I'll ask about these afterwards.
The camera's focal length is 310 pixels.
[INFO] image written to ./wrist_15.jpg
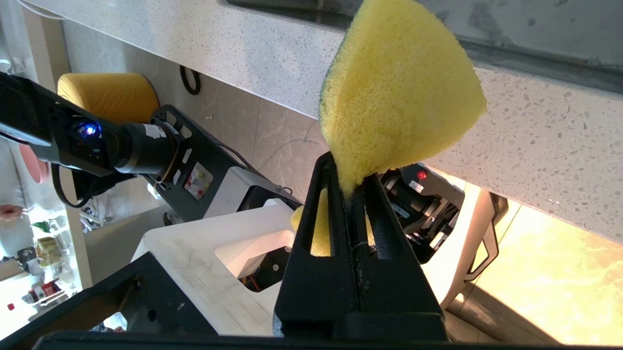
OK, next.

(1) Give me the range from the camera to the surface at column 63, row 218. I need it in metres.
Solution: 1.23
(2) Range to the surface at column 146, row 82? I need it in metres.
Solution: 2.18
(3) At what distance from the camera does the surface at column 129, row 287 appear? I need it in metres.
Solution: 0.24
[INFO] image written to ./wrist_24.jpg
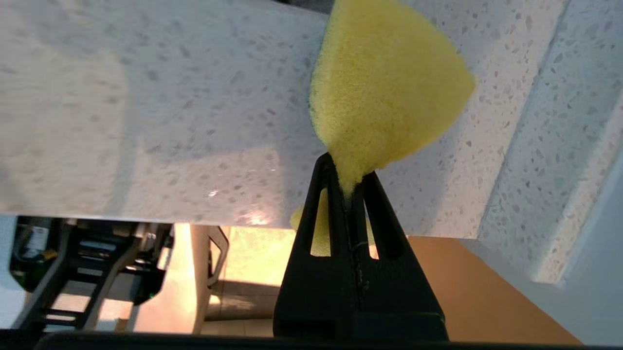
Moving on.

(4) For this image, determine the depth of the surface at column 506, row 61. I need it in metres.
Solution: 0.16
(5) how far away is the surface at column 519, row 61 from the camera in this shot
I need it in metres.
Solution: 0.16
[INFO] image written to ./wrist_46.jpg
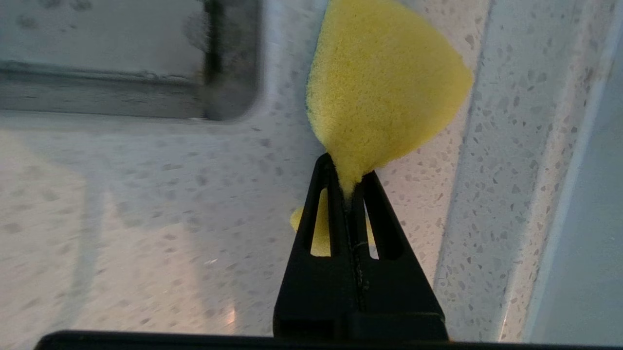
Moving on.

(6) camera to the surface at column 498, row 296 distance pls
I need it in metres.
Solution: 0.14
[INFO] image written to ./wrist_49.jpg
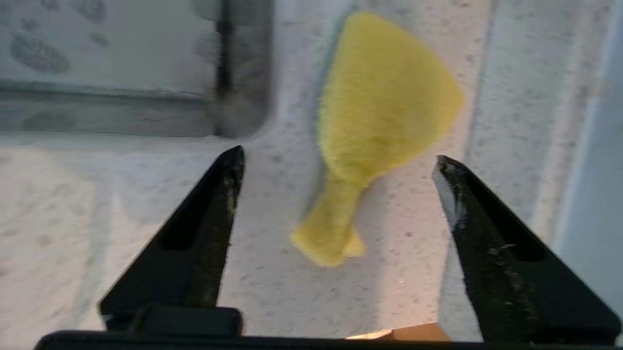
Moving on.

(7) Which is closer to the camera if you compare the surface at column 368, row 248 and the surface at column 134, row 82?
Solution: surface at column 134, row 82
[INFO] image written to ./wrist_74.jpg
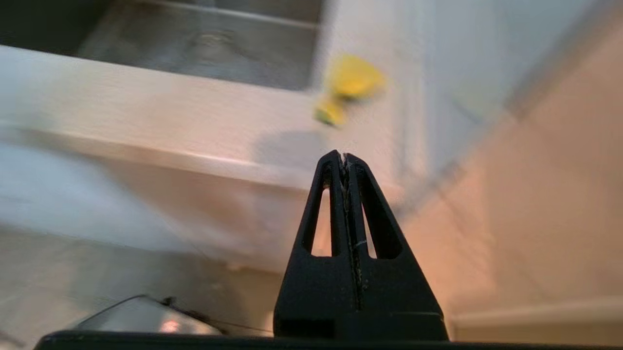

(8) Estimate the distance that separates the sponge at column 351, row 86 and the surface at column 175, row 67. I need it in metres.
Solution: 0.51
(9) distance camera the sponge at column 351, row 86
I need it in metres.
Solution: 0.34
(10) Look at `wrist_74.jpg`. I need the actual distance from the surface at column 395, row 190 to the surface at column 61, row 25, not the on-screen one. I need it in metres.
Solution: 0.67
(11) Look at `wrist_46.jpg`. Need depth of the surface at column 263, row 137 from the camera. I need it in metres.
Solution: 0.13
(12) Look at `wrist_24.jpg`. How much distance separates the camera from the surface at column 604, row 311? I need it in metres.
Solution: 0.14
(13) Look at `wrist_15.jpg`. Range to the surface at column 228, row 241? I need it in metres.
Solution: 0.32
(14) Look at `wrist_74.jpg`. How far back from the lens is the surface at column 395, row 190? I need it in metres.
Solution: 0.30
